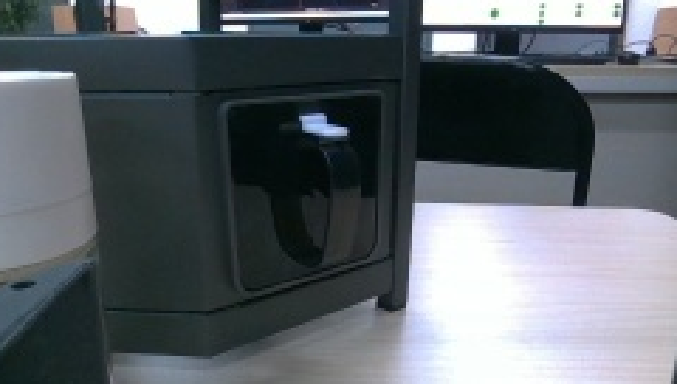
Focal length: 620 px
Question: At what distance from the camera does pixel [170, 343] appear? (in cm) A rough figure will do.
Answer: 21

Question: How far into the scene is pixel [630, 69], counting from the camera? (in cm) A rough figure will do.
Answer: 159

Question: Estimate the camera's range to pixel [416, 382]. (in cm) A rough figure will do.
Answer: 22

Question: Depth to pixel [579, 216], please. (in cm) A rough figure will do.
Answer: 46

Question: How far off is pixel [232, 224] from whoever took this picture? (in cm) A rough figure will do.
Answer: 20

